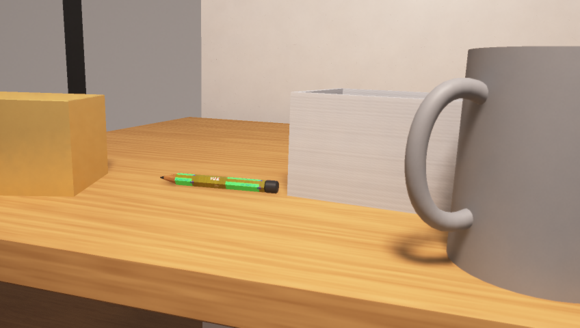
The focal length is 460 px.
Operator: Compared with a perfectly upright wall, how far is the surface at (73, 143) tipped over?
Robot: around 0°
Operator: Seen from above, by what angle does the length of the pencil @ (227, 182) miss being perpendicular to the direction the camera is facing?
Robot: around 11°
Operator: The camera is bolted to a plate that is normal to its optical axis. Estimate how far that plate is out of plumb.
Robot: around 12°
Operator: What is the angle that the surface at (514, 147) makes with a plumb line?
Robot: around 0°
